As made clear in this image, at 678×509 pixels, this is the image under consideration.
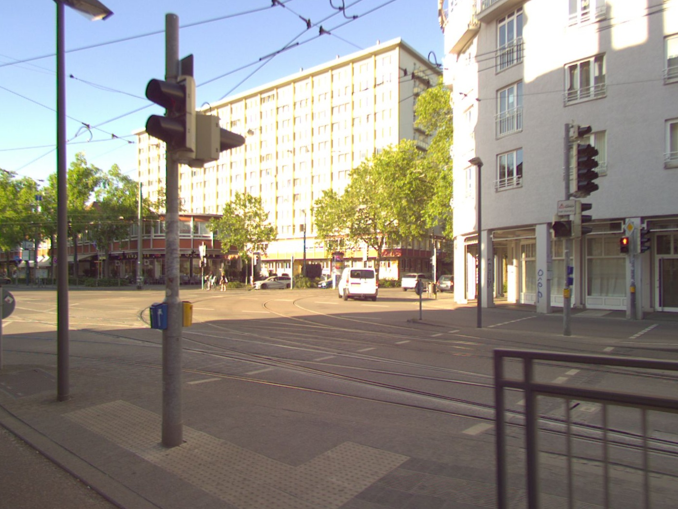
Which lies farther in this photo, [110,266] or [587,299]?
[110,266]

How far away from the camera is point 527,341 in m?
14.1

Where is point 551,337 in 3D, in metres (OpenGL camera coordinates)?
(6.91, -2.62, -15.76)

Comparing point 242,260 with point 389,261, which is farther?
point 389,261

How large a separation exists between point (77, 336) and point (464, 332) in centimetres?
1246

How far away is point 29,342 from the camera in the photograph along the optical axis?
41.0 ft

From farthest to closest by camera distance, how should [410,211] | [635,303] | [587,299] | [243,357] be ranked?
[410,211]
[587,299]
[635,303]
[243,357]

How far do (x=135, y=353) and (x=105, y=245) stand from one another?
46154mm

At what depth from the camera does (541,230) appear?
19.0m

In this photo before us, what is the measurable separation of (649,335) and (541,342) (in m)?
5.38

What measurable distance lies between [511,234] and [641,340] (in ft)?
20.6

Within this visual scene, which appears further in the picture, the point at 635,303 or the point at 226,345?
the point at 635,303

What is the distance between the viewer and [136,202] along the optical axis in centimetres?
5272

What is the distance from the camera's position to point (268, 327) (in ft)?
58.3

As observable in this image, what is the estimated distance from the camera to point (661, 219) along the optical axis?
1636cm

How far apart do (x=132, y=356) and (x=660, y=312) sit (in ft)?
62.1

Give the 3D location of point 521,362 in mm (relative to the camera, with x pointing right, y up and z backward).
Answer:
(3626, -2096, -9613)

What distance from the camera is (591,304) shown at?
20.8 metres

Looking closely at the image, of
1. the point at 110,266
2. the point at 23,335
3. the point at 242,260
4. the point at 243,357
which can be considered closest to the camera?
the point at 243,357

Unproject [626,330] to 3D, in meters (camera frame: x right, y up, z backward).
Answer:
(10.55, -2.72, -17.89)

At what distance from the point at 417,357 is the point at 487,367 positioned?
69.1 inches

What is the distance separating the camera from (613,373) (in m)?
8.55

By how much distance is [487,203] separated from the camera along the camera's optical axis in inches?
848
